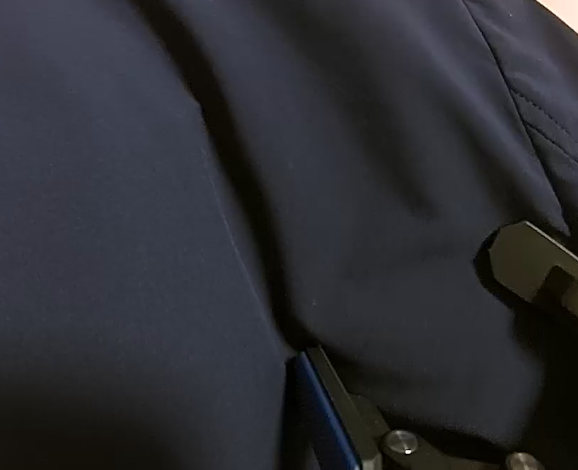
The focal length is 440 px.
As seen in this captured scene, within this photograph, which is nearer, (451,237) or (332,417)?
(332,417)

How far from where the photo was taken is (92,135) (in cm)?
8.8

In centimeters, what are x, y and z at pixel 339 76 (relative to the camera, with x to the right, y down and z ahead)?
(1.5, -4.3, 11.5)

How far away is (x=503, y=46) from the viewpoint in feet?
0.416

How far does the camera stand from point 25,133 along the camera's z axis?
8.0 centimetres

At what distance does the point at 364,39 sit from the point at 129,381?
103mm

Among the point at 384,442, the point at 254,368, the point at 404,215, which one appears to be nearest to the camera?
the point at 384,442

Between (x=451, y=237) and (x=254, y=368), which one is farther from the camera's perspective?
(x=451, y=237)

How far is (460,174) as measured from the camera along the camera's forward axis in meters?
0.120

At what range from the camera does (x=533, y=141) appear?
125 mm

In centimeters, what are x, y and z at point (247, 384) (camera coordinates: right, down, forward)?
(-0.9, 3.4, 9.6)

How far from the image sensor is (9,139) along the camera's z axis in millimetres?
78

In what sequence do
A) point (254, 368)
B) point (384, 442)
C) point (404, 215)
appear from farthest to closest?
point (404, 215) > point (254, 368) > point (384, 442)

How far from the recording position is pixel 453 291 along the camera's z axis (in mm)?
124

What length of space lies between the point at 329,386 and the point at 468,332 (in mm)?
53

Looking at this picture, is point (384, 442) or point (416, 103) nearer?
point (384, 442)

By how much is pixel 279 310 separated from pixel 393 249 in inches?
1.42

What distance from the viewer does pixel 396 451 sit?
75mm

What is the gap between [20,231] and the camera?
7.4 cm

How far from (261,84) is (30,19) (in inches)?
2.48

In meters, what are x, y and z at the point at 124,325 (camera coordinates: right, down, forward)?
(-0.031, 0.017, 0.079)

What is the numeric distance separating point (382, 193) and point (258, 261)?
0.039 meters

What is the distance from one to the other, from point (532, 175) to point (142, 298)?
0.386ft
